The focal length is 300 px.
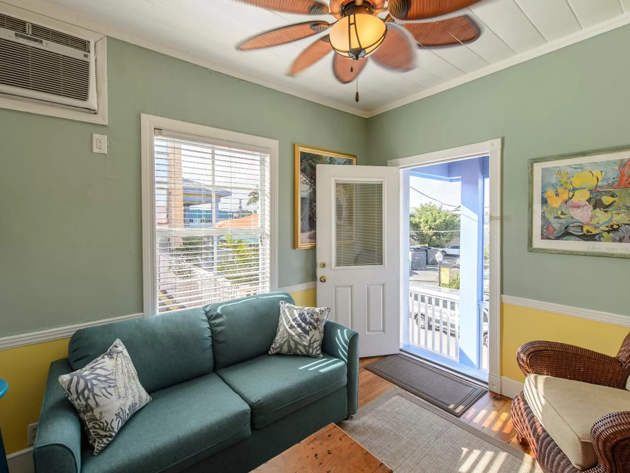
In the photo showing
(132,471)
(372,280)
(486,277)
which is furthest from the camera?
(486,277)

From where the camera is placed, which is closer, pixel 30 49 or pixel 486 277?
pixel 30 49

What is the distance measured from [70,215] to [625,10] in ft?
11.9

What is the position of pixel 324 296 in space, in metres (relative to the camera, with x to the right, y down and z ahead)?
(0.10, 0.61, 3.10)

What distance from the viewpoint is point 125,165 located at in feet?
6.99

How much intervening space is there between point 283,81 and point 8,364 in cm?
277

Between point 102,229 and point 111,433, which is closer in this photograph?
point 111,433

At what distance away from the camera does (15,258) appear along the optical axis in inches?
70.8

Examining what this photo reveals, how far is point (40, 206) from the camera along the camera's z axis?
6.10 feet

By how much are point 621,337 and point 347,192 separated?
7.82 ft

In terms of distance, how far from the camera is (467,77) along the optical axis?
2627 millimetres

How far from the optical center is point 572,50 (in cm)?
208

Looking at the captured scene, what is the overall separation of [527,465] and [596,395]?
59 cm

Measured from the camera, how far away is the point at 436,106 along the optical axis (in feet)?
9.50

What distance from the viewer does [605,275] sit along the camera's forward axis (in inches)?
78.1

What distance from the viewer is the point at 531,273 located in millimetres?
2322

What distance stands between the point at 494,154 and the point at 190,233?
8.37ft

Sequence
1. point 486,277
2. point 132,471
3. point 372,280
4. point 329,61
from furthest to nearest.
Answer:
1. point 486,277
2. point 372,280
3. point 329,61
4. point 132,471

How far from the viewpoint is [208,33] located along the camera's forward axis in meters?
2.08

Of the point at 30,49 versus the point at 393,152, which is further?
the point at 393,152

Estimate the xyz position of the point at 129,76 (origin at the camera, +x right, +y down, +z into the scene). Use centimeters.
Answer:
(-127, -110, 213)

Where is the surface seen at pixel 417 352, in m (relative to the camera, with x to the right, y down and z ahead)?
(1.13, 1.27, 3.32)

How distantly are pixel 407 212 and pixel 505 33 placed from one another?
5.89 ft
